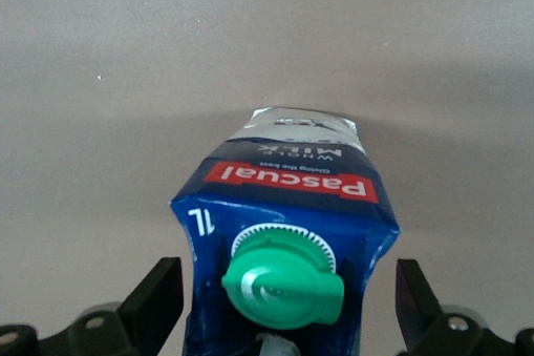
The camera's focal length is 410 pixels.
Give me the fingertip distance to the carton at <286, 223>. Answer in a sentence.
The gap is 6.5 centimetres.

